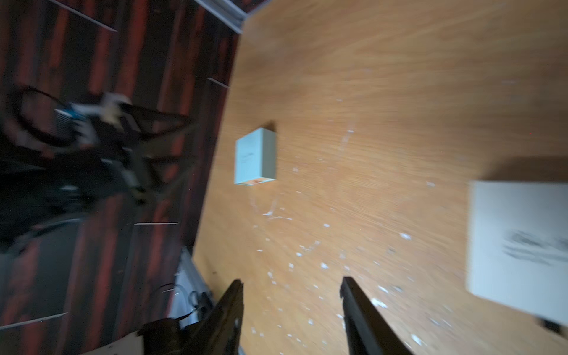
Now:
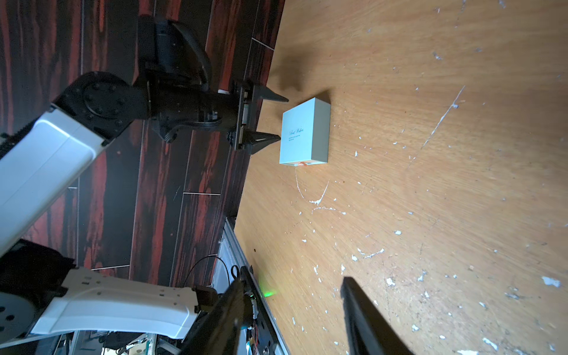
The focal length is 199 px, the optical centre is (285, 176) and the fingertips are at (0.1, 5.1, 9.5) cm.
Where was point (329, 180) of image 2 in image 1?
[277, 193]
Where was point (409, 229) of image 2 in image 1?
[333, 221]
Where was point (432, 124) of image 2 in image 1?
[339, 144]
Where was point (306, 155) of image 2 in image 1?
[256, 174]
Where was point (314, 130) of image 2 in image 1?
[262, 153]
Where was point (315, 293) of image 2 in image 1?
[270, 295]
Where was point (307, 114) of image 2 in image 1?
[255, 140]
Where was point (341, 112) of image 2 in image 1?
[282, 138]
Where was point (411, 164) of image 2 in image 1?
[330, 173]
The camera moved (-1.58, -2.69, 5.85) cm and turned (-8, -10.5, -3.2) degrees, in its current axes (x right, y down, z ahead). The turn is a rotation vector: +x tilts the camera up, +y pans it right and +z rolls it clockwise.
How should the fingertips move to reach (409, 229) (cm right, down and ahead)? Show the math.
Match in image 1: (333, 221)
Lens distortion: small
Without the rotation = (333, 221) rotated by (8, 10.5, 3.2) degrees = (370, 198)
Disparity in x = 370 - 409 = -39 px
Pixels from centre = 370 - 285 = 85 px
Depth = (focal length · move right - pixels from centre · move ahead) / disparity = (199 · (-1.58) - 85 · 5.85) / (-39) = (-314.42 - 497.25) / (-39) = -811.67 / (-39) = 20.8 cm
Right of the camera ≈ 13.0 cm
Down from the camera ≈ 5.2 cm
From the fingertips = (right, down, depth) - fingertips = (13.0, 5.2, 20.8) - (0.1, 5.1, 9.5) = (12.9, 0.1, 11.3) cm
Between the fingers? no
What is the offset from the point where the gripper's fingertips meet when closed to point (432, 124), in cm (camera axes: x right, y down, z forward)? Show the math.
Match in image 1: (339, 144)
Lens distortion: small
Without the rotation = (339, 144) rotated by (8, 10.5, 3.2) degrees = (386, 116)
Disparity in x = 386 - 432 = -46 px
Pixels from centre = 386 - 285 = 101 px
Depth = (focal length · move right - pixels from centre · move ahead) / disparity = (199 · (-1.58) - 101 · 5.85) / (-46) = (-314.42 - 590.85) / (-46) = -905.27 / (-46) = 19.7 cm
Right of the camera ≈ 14.5 cm
Down from the camera ≈ -4.8 cm
From the fingertips = (right, down, depth) - fingertips = (14.5, -4.8, 19.7) - (0.1, 5.1, 9.5) = (14.4, -9.9, 10.2) cm
Between the fingers? no
